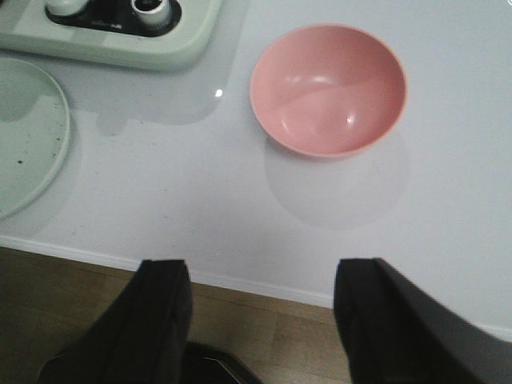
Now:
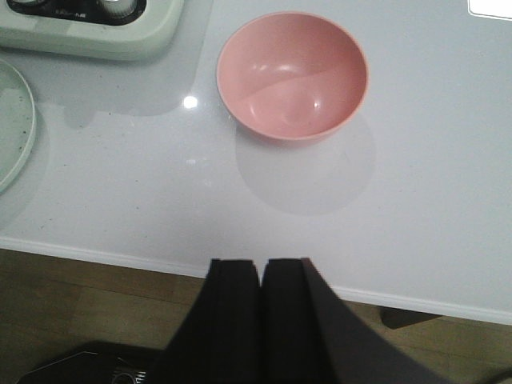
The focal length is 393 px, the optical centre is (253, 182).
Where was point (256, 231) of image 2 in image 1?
[283, 247]
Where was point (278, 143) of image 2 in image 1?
[310, 161]
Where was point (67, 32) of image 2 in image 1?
[103, 43]
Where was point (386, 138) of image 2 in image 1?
[421, 154]
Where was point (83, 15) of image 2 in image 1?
[119, 26]
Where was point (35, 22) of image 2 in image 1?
[72, 32]
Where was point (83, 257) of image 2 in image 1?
[113, 265]
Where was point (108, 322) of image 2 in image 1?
hidden
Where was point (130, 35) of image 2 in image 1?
[164, 47]
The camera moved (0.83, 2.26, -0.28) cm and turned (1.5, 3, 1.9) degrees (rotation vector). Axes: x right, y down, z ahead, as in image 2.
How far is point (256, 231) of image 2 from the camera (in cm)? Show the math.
Same point in image 1: (283, 247)
Lens distortion: small
With the camera's turn undone = (283, 247) rotated by (-1.5, -3, -1.9) degrees = (265, 257)
Parallax in y = 257 − 231 = 26 px
Pixels from centre = 257 − 182 = 75 px
Depth = (focal length × move down − pixels from centre × move ahead) ÷ parallax = (393 × 2.26 − 75 × (-0.28)) ÷ 26 = (888.18 − (-21)) ÷ 26 = 909.18 ÷ 26 = 35.0 cm
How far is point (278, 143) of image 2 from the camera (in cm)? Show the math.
Same point in image 1: (310, 161)
Lens distortion: small
With the camera's turn undone = (310, 161) rotated by (-1.5, -3, -1.9) degrees = (289, 170)
Parallax in y = 170 − 143 = 27 px
Pixels from centre = 170 − 182 = -12 px
Depth = (focal length × move down − pixels from centre × move ahead) ÷ parallax = (393 × 2.26 − (-12) × (-0.28)) ÷ 27 = (888.18 − 3.36) ÷ 27 = 884.82 ÷ 27 = 32.8 cm
